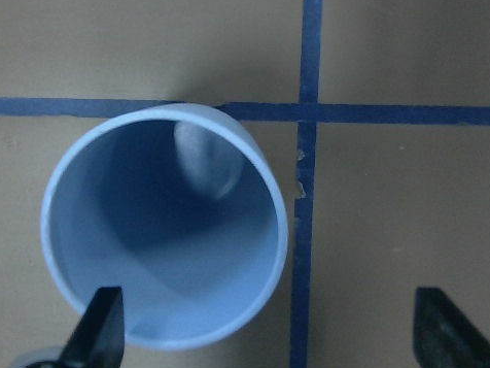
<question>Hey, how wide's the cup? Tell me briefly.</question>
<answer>Maybe 78 mm.</answer>
